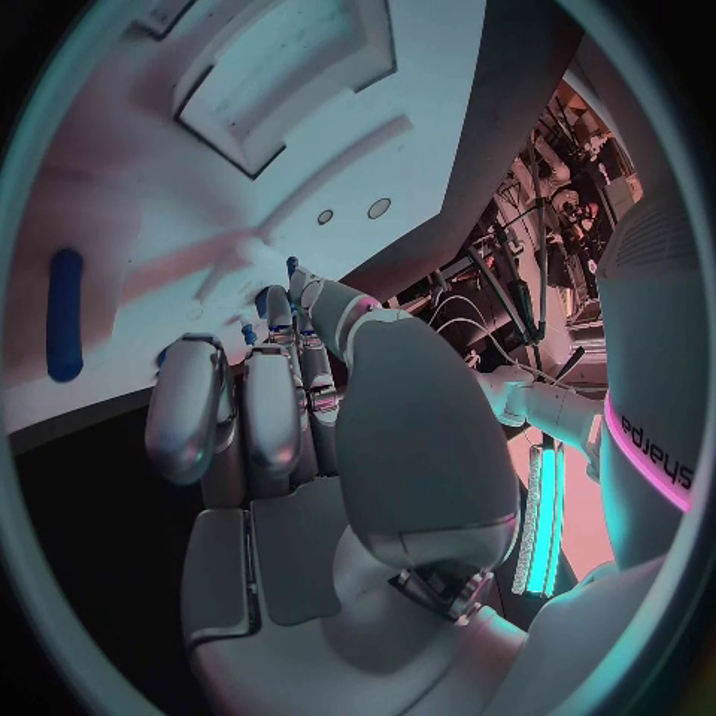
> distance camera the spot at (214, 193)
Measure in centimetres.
7.4cm
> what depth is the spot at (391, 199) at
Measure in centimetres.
15.4cm
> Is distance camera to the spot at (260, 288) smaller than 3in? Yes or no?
No
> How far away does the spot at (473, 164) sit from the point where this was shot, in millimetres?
153mm
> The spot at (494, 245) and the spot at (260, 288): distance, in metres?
0.873m
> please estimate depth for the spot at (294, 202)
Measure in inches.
4.3in
